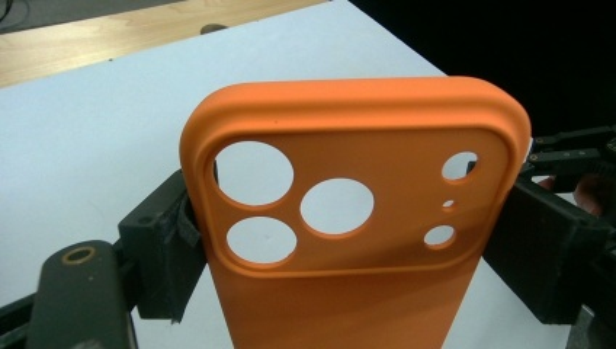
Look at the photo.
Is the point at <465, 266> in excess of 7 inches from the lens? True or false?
False

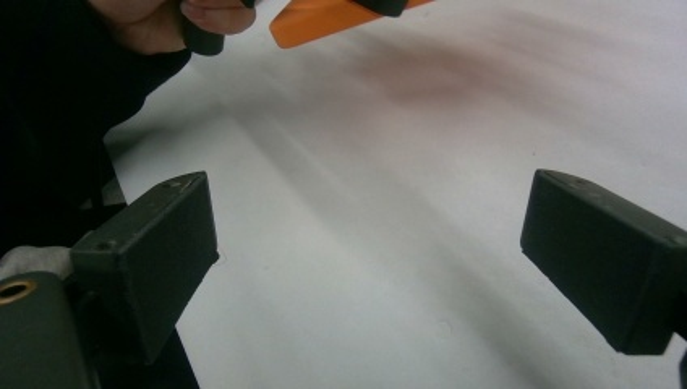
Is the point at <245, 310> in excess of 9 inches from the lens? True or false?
False

